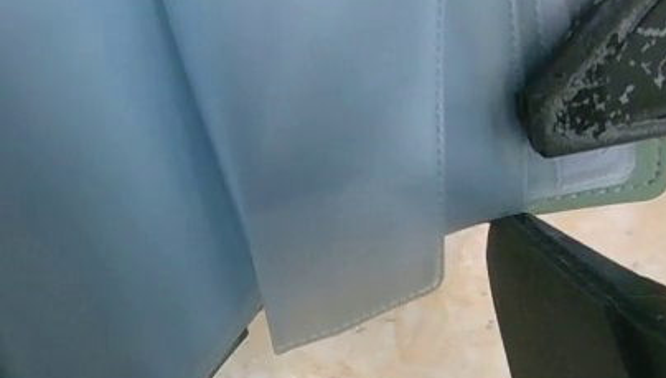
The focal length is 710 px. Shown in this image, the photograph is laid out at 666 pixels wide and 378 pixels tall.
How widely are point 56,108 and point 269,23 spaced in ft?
0.117

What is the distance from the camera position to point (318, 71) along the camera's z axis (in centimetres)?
11.7

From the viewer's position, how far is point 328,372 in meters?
0.243

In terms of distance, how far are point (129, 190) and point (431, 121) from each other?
5.3cm

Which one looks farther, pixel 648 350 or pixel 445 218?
pixel 445 218

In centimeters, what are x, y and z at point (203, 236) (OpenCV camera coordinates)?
(-2.3, 0.8, 12.7)

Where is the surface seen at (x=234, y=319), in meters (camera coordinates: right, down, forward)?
(-0.019, 0.025, 0.137)

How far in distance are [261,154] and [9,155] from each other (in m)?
0.045

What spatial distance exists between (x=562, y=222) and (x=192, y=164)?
0.569 feet

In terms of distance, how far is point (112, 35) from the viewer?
10.4cm

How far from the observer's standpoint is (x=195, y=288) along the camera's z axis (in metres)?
0.126

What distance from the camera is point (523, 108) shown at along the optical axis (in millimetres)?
125

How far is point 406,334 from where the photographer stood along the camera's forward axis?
0.248m

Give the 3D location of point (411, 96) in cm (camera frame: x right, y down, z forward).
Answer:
(1.3, -1.6, 12.3)

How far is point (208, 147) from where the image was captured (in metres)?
0.125

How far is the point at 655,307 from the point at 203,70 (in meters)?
0.075

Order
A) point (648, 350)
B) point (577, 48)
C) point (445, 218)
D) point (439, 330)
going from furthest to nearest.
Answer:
point (439, 330)
point (445, 218)
point (577, 48)
point (648, 350)

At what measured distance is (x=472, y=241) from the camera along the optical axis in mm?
253

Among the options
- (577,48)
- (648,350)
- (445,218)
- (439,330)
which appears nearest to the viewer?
(648,350)

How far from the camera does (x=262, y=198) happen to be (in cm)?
12.9

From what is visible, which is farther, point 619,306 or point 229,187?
point 229,187

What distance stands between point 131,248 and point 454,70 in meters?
0.061
